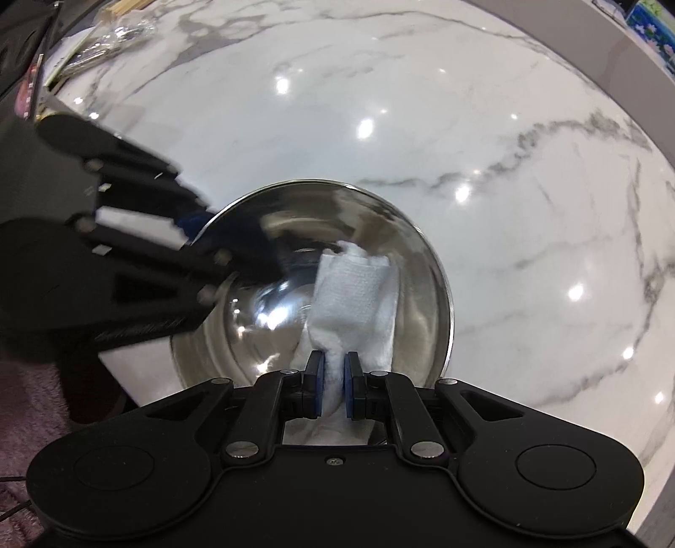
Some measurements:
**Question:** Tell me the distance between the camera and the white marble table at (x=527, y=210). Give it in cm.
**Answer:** Roughly 21.5 cm.

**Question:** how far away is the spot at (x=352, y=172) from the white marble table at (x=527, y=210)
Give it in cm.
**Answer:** Roughly 14.4 cm.

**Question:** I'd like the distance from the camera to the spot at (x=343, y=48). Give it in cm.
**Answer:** It's about 28.0 cm away.

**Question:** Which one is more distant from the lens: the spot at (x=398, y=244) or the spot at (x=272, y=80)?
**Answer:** The more distant is the spot at (x=272, y=80).

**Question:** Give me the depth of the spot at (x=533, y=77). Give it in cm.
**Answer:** 24.7 cm.

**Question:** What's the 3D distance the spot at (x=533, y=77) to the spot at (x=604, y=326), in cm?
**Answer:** Close to 27.6 cm.

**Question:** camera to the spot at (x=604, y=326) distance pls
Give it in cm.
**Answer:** 18.5 cm, roughly.

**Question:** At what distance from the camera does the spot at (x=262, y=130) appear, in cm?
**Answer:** Close to 25.9 cm.

